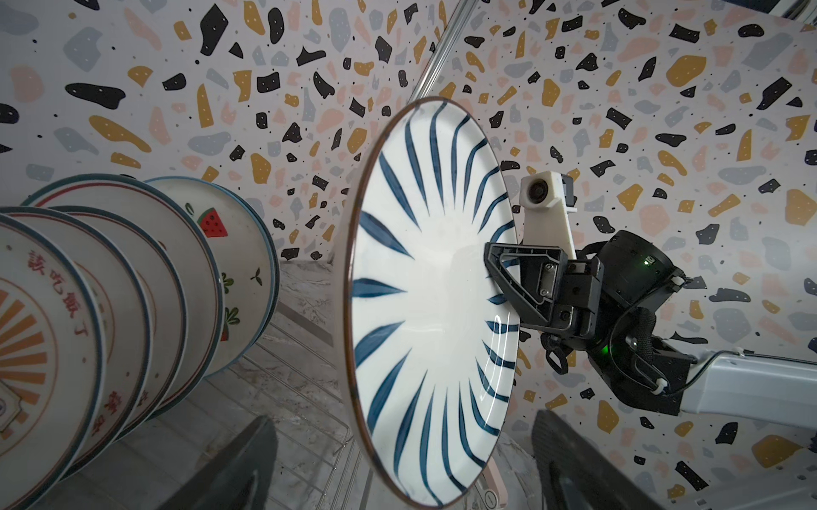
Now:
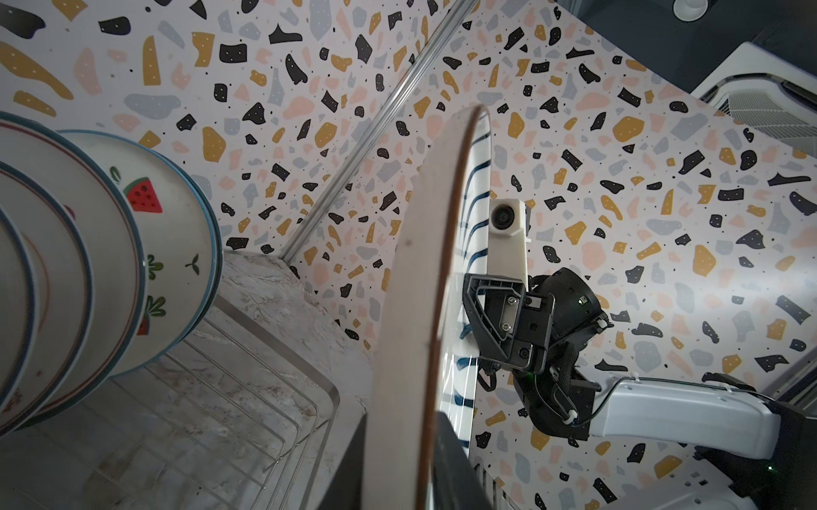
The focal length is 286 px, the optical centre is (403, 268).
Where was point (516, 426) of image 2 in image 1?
[579, 409]
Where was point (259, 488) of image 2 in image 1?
[331, 468]
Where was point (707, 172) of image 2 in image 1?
[797, 101]
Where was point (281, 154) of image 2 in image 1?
[319, 165]
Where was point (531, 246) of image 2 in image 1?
[580, 219]
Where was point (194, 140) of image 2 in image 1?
[245, 167]
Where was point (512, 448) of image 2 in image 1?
[577, 431]
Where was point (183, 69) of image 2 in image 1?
[229, 107]
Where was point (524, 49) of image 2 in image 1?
[551, 8]
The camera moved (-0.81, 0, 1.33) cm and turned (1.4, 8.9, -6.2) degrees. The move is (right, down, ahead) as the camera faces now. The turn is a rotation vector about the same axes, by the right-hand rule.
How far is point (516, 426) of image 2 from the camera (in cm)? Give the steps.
In image 1: (579, 409)
Lens distortion: small, but non-square pixels can throw off triangulation
Depth ≈ 68.7 cm
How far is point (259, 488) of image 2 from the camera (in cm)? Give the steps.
In image 1: (331, 468)
Lens distortion: small, but non-square pixels can throw off triangulation
Depth ≈ 31.5 cm
